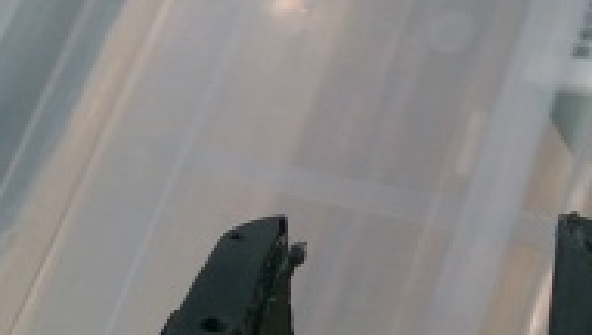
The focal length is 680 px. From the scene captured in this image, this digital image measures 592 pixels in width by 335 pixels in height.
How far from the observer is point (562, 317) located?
9.9 centimetres

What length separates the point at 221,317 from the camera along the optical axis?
0.080 meters

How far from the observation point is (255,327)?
0.277 ft

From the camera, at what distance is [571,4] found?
0.684 feet

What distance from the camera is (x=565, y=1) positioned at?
21.1 centimetres

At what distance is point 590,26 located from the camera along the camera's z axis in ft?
0.661

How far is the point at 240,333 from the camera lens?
0.078 meters

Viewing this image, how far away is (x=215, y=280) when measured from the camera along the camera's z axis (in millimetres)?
89
